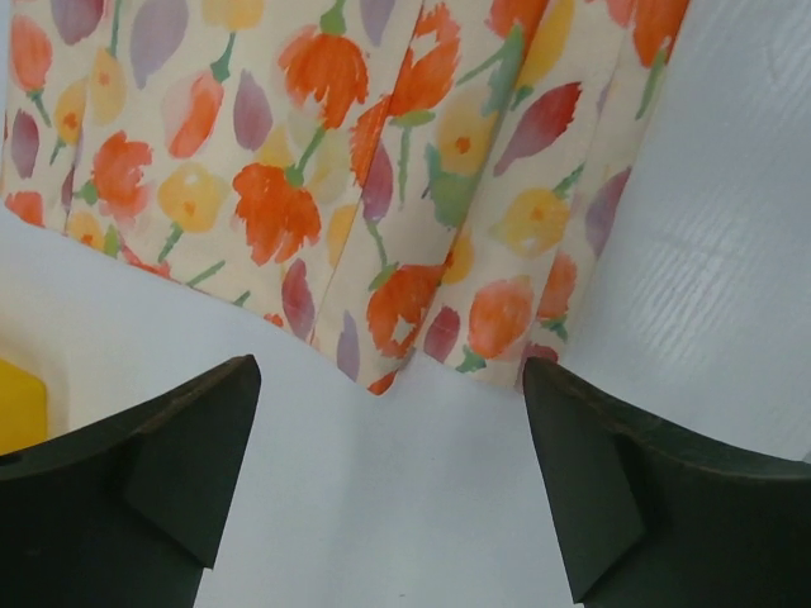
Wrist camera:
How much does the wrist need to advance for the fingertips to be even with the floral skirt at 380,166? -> Roughly 83 mm
